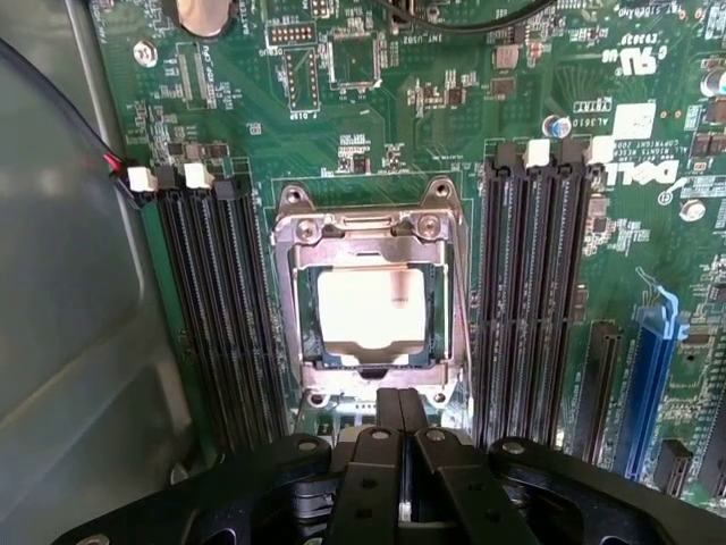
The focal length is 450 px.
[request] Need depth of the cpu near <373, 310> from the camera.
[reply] 180 mm
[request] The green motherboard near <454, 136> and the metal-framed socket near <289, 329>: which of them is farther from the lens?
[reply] the metal-framed socket
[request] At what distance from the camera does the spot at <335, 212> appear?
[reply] 170 mm
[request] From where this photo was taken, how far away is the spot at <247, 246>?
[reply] 178 mm
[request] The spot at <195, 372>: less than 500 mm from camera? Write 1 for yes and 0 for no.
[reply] 1
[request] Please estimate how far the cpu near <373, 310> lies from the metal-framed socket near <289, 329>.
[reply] 39 mm
